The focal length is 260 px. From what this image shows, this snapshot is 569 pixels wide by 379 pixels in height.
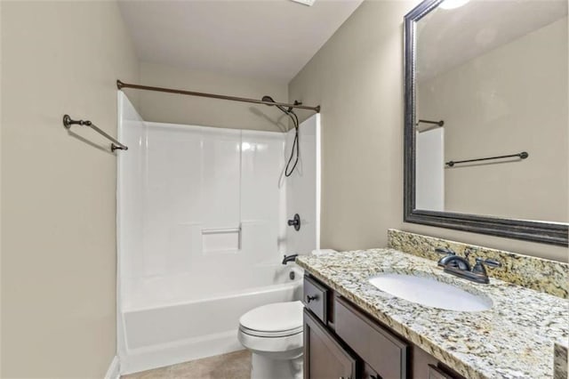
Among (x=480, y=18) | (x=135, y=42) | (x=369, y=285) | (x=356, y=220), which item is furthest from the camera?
(x=135, y=42)

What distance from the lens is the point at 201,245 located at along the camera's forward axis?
2.69 m

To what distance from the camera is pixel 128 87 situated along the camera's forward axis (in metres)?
1.86

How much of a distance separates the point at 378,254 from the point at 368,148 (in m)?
0.69

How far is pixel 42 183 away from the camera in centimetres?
85

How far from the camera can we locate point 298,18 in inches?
72.3

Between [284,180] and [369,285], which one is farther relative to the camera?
[284,180]

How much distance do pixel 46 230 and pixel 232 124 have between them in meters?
2.15

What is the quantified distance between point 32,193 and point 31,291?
0.30 metres

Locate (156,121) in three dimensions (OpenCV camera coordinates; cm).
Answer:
(-126, -67, 258)

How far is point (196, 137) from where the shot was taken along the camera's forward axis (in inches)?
103

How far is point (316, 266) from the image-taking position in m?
1.06

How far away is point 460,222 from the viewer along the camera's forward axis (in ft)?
3.50

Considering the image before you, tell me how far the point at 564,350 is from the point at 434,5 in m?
1.38

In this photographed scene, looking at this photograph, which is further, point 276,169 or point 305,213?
point 276,169

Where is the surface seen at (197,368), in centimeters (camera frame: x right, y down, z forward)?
(-59, 122, 180)

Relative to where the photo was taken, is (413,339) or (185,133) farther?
(185,133)

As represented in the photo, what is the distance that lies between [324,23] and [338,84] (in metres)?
0.44

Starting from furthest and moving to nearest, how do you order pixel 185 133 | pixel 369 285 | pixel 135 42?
1. pixel 185 133
2. pixel 135 42
3. pixel 369 285

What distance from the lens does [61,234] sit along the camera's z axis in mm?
982

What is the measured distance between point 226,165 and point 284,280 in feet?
4.40

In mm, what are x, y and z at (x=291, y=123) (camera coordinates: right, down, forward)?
(74, -738, 2932)

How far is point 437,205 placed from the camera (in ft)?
3.89
